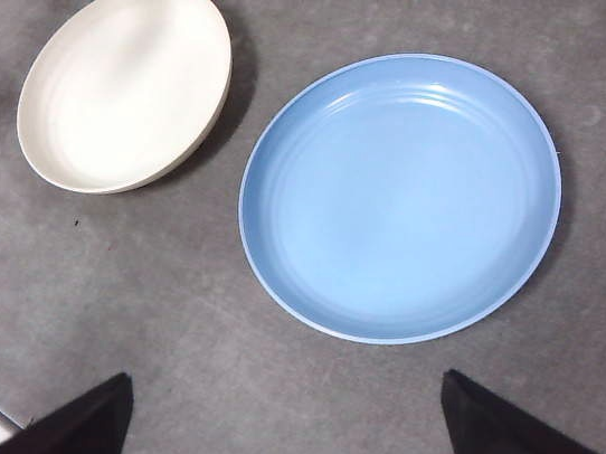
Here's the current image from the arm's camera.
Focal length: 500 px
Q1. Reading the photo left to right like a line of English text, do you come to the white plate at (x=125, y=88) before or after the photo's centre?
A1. Before.

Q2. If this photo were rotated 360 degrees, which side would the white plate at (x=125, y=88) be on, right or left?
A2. Left.

